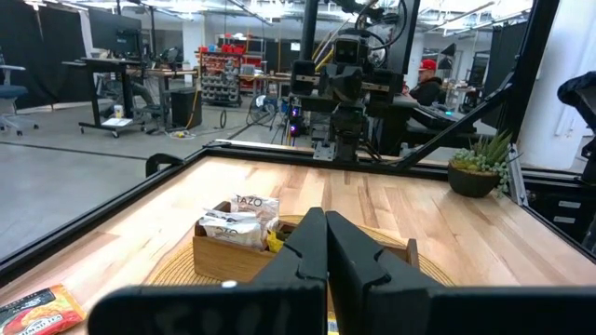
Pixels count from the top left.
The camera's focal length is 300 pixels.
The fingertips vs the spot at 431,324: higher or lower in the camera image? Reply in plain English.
The fingertips are higher in the camera image.

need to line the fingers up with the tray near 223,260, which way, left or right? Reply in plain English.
To line up with the tray near 223,260, the gripper must shift left.

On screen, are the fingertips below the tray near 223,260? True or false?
False.

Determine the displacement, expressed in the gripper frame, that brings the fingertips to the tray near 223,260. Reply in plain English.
Measured from the fingertips in gripper coordinates, the tray near 223,260 lies 11.3 cm left, 19.5 cm down and 24.1 cm forward.

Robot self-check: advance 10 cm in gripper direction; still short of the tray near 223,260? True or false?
True.

